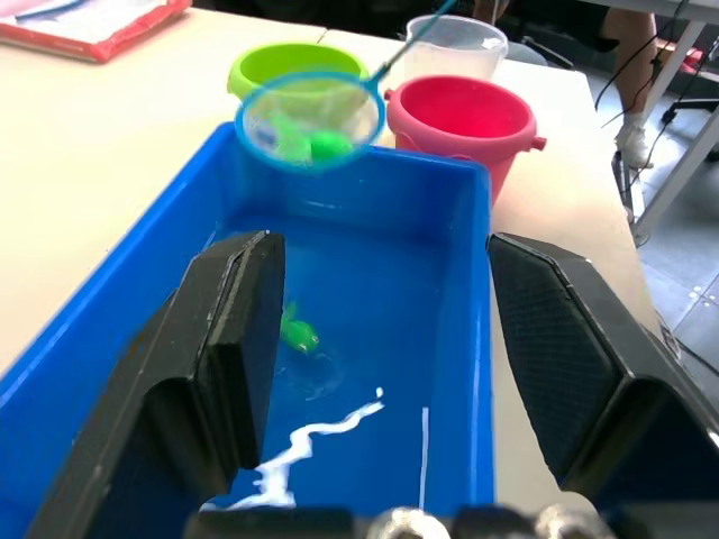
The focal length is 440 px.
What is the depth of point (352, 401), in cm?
23.2
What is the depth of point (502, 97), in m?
0.364
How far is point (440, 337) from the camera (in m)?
0.254
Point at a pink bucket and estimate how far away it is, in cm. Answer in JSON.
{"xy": [465, 118], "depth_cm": 38.7}
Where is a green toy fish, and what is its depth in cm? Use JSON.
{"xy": [298, 334], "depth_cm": 24.7}
